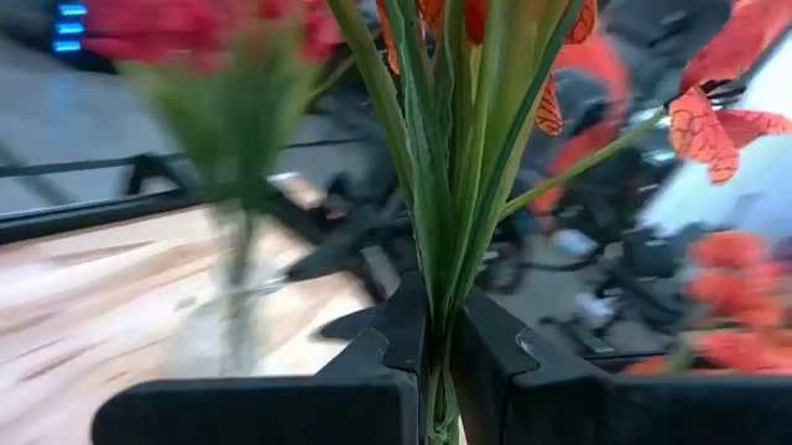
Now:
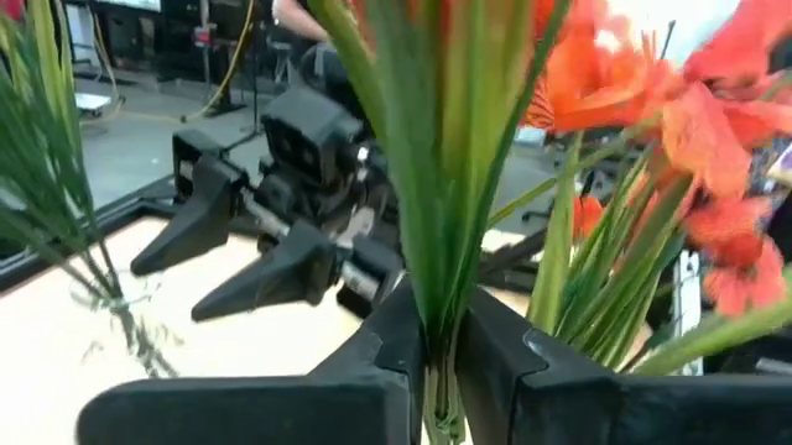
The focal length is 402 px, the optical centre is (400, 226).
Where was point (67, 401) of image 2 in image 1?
[149, 339]
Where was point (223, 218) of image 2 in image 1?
[350, 255]
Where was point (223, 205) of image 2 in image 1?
[356, 246]
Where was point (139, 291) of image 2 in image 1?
[260, 283]
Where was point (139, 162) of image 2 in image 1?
hidden
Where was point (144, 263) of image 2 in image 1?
[294, 274]
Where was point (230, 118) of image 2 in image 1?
[313, 120]
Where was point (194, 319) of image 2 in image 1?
[318, 336]
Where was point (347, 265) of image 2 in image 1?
hidden
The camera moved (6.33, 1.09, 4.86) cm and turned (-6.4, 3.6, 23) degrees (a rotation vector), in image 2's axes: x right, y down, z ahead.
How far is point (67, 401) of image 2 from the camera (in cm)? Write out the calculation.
Same point in image 1: (149, 339)
Lens distortion: small
Without the rotation = (149, 339) rotated by (6.4, -3.6, -23) degrees = (180, 389)
Parallax in x = 180 - 67 = 113 px
Pixels from centre = 180 - 400 = -220 px
Depth = (focal length · move right - pixels from centre · move ahead) / parallax = (402 · 6.33 - (-220) · 4.86) / 113 = (2544.66 - (-1069.2)) / 113 = 3613.86 / 113 = 32.0 cm
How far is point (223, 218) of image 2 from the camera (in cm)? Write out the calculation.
Same point in image 1: (350, 255)
Lens distortion: small
Without the rotation = (350, 255) rotated by (6.4, -3.6, -23) degrees = (332, 234)
Parallax in x = 332 - 223 = 109 px
Pixels from centre = 332 - 400 = -68 px
Depth = (focal length · move right - pixels from centre · move ahead) / parallax = (402 · 6.33 - (-68) · 4.86) / 109 = (2544.66 - (-330.48)) / 109 = 2875.14 / 109 = 26.4 cm
